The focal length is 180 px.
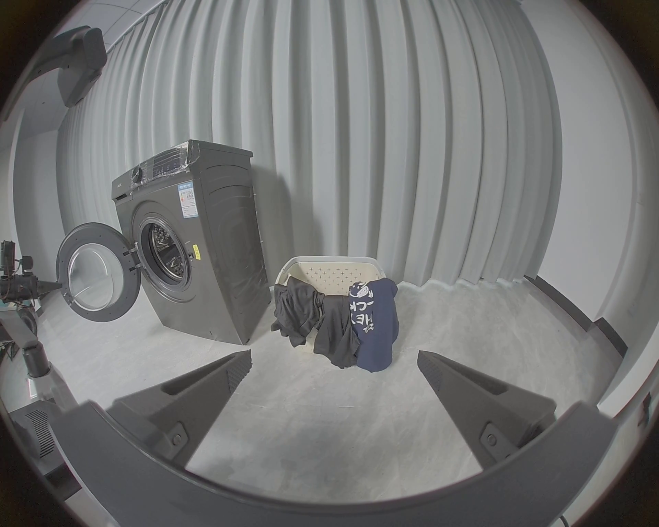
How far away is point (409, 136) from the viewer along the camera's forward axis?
75.2 cm

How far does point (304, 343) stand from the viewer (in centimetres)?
62.5

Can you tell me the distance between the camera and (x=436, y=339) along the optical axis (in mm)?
739

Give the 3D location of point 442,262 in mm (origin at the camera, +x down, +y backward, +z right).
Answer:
(-8, -1105, 768)

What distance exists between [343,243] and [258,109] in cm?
90.9

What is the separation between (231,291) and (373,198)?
814mm

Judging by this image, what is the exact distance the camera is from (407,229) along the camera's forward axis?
100.5 cm

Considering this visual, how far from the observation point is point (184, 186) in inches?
16.71

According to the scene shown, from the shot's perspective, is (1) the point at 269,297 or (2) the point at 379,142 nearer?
(2) the point at 379,142

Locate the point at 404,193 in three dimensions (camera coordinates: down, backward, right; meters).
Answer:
(-0.378, -0.883, 0.402)

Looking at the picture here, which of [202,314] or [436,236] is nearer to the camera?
[202,314]

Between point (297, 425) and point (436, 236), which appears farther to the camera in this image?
point (436, 236)

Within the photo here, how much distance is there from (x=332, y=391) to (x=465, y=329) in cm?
73.8

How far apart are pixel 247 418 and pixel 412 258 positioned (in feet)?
3.847

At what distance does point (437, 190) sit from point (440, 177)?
7.6 centimetres

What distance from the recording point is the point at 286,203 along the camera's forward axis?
37.61 inches

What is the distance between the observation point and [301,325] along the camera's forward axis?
549 mm

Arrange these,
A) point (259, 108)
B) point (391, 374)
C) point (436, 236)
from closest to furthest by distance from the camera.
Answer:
point (391, 374)
point (259, 108)
point (436, 236)

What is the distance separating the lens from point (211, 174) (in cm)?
49.1

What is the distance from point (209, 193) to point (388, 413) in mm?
936

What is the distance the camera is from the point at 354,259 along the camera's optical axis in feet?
2.528

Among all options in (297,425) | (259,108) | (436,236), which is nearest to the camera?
(297,425)

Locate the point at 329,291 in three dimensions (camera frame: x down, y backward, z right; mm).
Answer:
(131, -839, -4)
